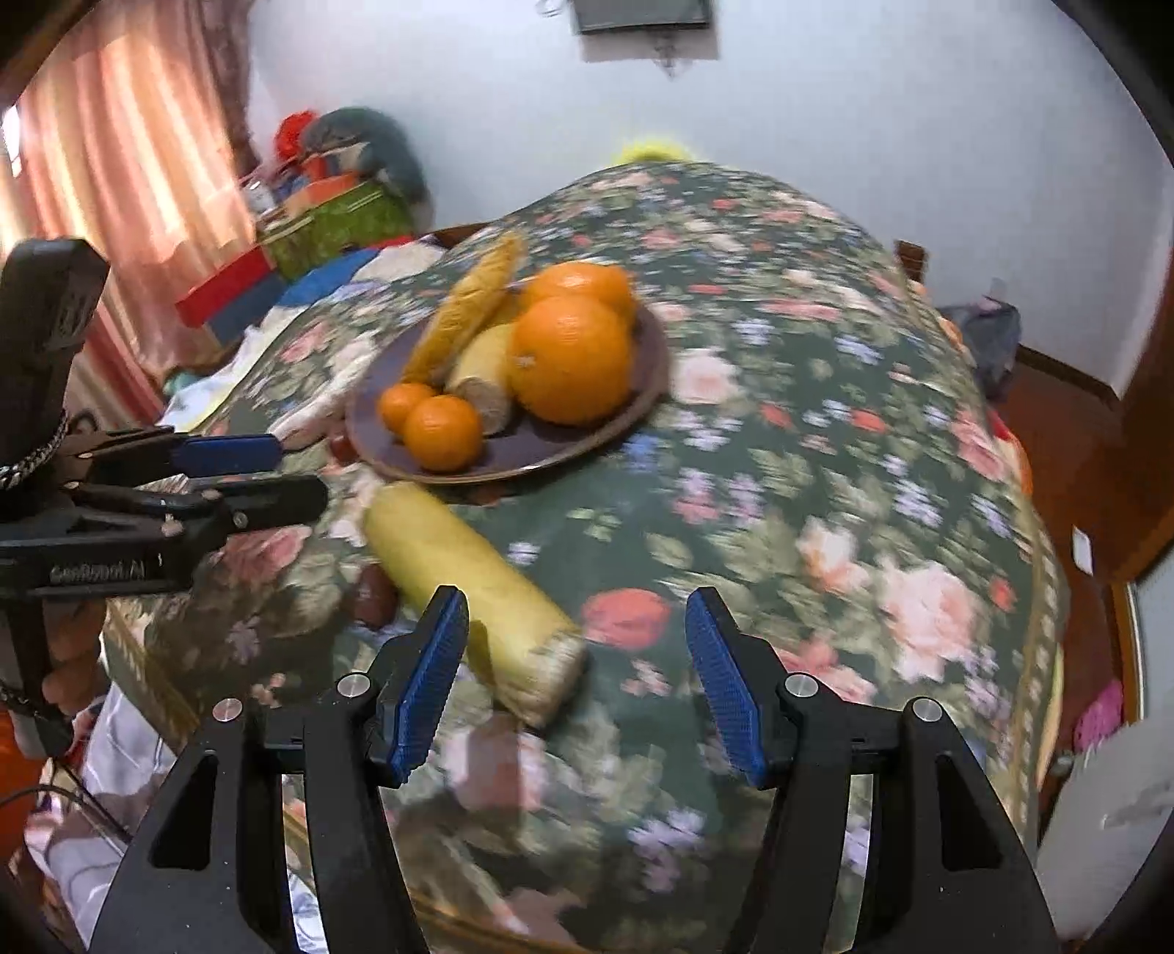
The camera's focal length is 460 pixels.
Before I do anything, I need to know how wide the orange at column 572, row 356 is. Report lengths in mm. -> 57 millimetres
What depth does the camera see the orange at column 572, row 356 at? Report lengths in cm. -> 18.8 centimetres
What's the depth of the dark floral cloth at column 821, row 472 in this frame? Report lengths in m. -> 0.194 metres
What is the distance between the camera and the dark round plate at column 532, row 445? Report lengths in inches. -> 8.7 inches
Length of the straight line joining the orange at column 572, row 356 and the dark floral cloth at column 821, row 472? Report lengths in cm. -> 12.8 centimetres
